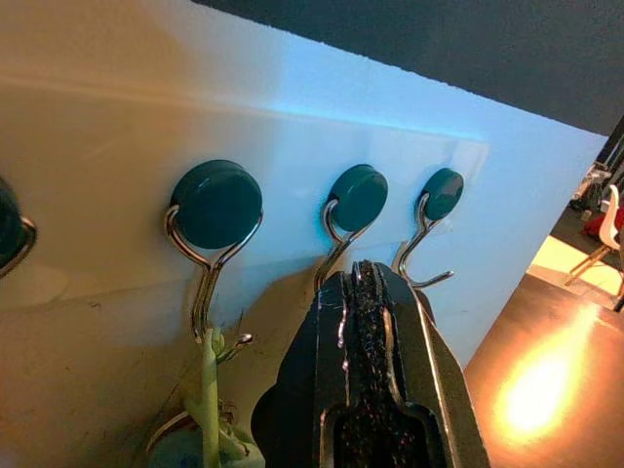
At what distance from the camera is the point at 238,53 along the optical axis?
0.229 feet

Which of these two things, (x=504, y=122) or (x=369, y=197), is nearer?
(x=369, y=197)

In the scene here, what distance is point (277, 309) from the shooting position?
4.28 inches

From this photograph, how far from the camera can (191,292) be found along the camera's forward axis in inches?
3.51

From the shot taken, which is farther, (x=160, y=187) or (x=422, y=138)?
(x=422, y=138)

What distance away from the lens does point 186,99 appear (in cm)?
6.8

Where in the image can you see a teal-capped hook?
(214, 207)

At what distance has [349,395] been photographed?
0.217 feet

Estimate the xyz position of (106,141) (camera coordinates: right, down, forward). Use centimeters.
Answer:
(-3.4, -1.5, 6.4)

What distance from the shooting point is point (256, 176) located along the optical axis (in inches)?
3.28

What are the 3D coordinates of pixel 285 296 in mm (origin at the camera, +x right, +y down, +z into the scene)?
(-8, 17, 108)

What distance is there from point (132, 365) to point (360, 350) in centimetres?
5.4

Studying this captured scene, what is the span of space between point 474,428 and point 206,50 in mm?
76

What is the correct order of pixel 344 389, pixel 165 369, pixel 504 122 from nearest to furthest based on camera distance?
pixel 344 389
pixel 165 369
pixel 504 122

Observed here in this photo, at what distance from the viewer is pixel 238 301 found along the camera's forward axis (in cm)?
9.8

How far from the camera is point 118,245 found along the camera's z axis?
0.241ft

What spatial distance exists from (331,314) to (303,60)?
52 millimetres

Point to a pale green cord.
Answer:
(209,384)
